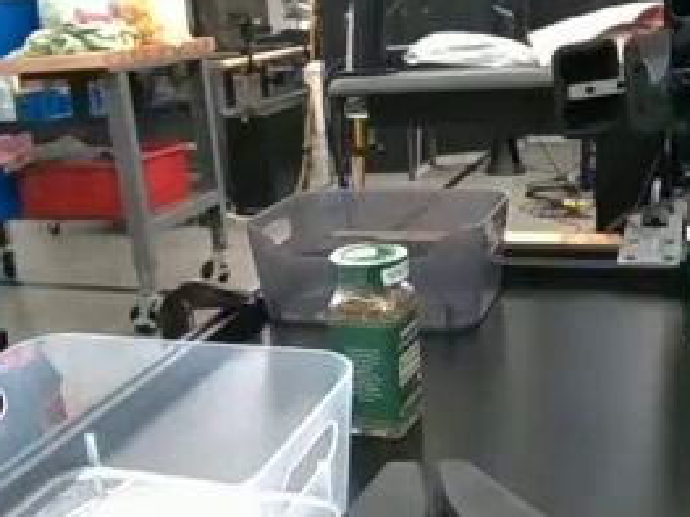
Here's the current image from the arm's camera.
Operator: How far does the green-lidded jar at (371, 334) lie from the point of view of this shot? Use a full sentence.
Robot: The range from the camera to the green-lidded jar at (371, 334) is 0.476 m.
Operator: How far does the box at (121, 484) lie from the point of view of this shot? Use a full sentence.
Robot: The range from the camera to the box at (121, 484) is 0.463 m.
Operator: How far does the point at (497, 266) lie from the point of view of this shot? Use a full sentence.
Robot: The range from the camera to the point at (497, 266) is 0.696 m.
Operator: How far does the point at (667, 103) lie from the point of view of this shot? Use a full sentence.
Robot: The range from the camera to the point at (667, 103) is 0.510 m.
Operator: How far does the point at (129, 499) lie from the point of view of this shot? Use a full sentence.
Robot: The range from the camera to the point at (129, 499) is 0.447 m.
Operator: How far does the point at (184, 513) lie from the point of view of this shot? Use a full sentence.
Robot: The range from the camera to the point at (184, 513) is 0.431 m.
